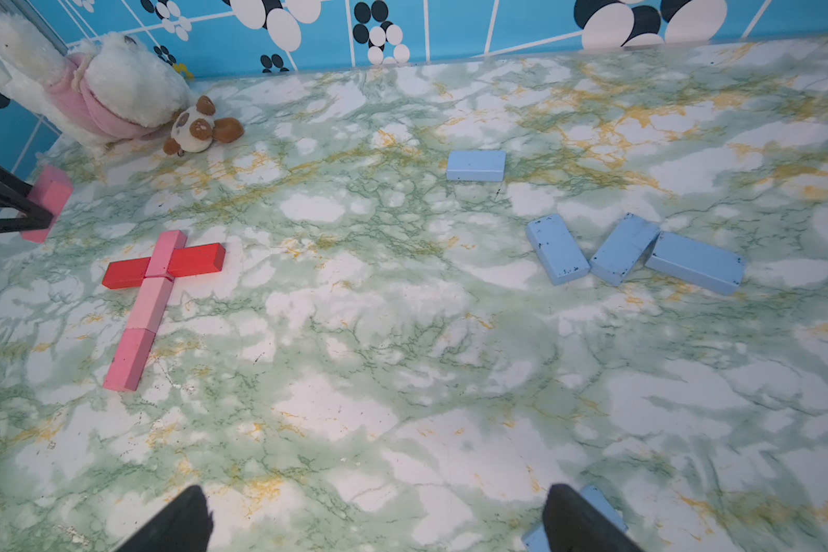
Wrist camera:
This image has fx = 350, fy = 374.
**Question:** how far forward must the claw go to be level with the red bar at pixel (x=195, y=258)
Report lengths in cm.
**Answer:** That'd be 31.8 cm.

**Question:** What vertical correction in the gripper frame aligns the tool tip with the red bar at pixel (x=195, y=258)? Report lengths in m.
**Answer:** For the arm to point straight at the red bar at pixel (x=195, y=258), its up/down shift in the end effector's frame is 0.046 m down.

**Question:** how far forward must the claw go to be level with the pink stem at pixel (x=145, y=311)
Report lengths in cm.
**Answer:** That'd be 27.6 cm.

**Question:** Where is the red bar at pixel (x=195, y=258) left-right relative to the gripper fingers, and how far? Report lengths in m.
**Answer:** About 0.202 m to the left.

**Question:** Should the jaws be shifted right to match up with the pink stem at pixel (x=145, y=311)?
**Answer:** no

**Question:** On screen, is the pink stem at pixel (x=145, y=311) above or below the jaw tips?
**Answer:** In the photo, the pink stem at pixel (x=145, y=311) is above the jaw tips.

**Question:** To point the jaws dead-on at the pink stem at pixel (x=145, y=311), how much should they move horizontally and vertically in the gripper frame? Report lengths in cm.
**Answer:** Go 24.8 cm to the left and 8.9 cm down.

